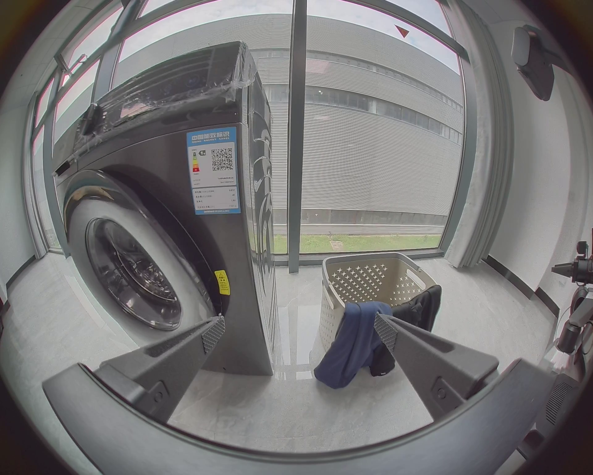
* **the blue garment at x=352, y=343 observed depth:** 35 centimetres
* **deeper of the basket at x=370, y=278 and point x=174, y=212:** The basket at x=370, y=278
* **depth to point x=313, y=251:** 118 centimetres
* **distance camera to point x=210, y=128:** 16 centimetres
